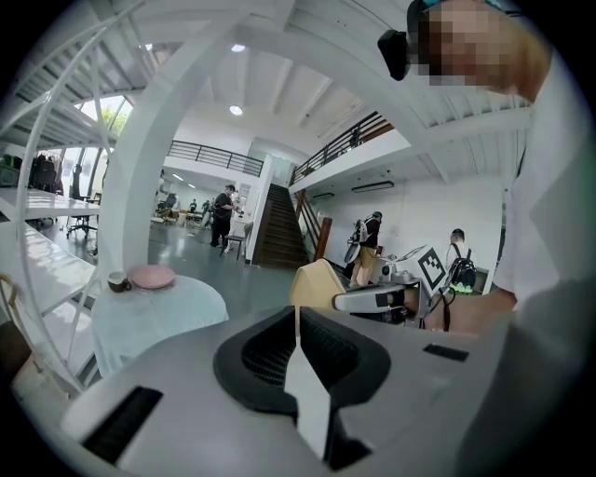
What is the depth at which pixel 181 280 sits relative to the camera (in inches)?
25.66

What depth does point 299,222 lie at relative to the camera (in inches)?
174.25

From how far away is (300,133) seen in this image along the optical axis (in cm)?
533.0

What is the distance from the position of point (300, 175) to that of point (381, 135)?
3988 mm

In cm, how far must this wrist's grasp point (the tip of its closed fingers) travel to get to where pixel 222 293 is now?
175.1

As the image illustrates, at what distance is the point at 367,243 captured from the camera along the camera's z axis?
7.815ft

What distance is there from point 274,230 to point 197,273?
2.13 meters

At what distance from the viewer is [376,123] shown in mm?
2136

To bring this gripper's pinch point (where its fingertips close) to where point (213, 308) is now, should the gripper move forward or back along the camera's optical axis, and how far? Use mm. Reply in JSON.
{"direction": "forward", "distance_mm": 443}

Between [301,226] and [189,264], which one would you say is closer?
[189,264]

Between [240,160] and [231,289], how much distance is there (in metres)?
5.33

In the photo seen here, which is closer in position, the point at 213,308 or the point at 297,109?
the point at 213,308

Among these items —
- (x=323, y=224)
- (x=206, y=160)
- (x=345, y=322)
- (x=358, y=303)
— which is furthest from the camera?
(x=206, y=160)

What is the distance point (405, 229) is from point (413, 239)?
0.861 ft

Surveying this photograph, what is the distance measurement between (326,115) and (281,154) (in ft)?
7.86

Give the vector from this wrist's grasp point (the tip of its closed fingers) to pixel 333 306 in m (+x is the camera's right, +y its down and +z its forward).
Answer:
(0.046, 0.050, 0.085)

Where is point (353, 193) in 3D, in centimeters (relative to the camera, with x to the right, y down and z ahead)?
(158.6, -126.6, 374.9)

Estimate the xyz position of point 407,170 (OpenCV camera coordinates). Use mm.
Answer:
(2108, -1304, 2148)

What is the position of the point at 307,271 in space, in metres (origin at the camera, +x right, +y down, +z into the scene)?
(0.017, 0.057, 0.232)

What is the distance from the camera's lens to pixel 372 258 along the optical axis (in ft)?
7.87

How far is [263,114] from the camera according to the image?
4.59 m

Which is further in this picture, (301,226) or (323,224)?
(301,226)

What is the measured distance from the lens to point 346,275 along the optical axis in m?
3.34

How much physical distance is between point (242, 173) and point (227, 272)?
4.61 meters

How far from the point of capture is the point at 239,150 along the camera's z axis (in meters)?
4.95

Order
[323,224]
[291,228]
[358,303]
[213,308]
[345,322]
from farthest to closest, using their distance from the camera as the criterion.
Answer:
[291,228] → [323,224] → [213,308] → [358,303] → [345,322]

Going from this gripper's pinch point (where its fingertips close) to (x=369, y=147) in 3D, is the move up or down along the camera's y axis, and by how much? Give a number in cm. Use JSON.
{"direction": "up", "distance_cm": 165.9}
